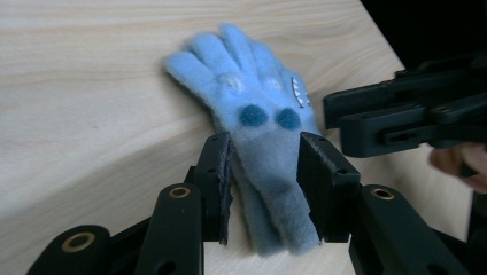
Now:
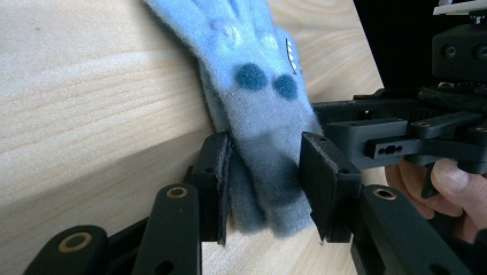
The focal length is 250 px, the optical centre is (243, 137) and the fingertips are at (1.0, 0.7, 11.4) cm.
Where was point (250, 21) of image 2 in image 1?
[254, 70]
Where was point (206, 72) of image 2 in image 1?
[216, 117]
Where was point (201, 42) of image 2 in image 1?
[210, 94]
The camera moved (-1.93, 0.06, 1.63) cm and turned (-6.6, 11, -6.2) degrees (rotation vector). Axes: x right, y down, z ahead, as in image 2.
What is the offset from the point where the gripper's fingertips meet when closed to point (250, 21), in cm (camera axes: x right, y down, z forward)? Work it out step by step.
In image 1: (254, 70)
Lens distortion: small
Without the rotation = (254, 70) rotated by (6.6, -11, 6.2) degrees = (214, 36)
Disparity in x = 214 - 250 = -36 px
Pixels from centre = 214 - 243 = -29 px
Depth = (focal length * move right - pixels from centre * move ahead) / disparity = (250 * (-1.93) - (-29) * 1.63) / (-36) = (-482.5 - (-47.27)) / (-36) = -435.23 / (-36) = 12.1 cm
Right of the camera = (x - centre x) * depth / focal length = (250 - 243) * 12.1 / 250 = 0.3 cm
Down from the camera = (y - centre y) * depth / focal length = (21 - 137) * 12.1 / 250 = -5.6 cm
From the fingertips = (right, down, depth) - fingertips = (0.3, -5.6, 12.1) - (1.0, 0.7, 11.4) = (-0.7, -6.3, 0.7) cm
If I closed now, would that point be between the fingertips? no
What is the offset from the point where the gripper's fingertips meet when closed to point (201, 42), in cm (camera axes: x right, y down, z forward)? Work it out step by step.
In image 1: (210, 94)
Lens distortion: small
Without the rotation = (210, 94) rotated by (6.6, -11, 6.2) degrees = (165, 55)
Disparity in x = 165 - 201 = -36 px
Pixels from centre = 165 - 243 = -78 px
Depth = (focal length * move right - pixels from centre * move ahead) / disparity = (250 * (-1.93) - (-78) * 1.63) / (-36) = (-482.5 - (-127.14)) / (-36) = -355.36 / (-36) = 9.9 cm
Right of the camera = (x - centre x) * depth / focal length = (201 - 243) * 9.9 / 250 = -1.7 cm
Down from the camera = (y - centre y) * depth / focal length = (42 - 137) * 9.9 / 250 = -3.8 cm
From the fingertips = (right, down, depth) - fingertips = (-1.7, -3.8, 9.9) - (1.0, 0.7, 11.4) = (-2.7, -4.5, -1.5) cm
If I closed now, would that point be between the fingertips? no
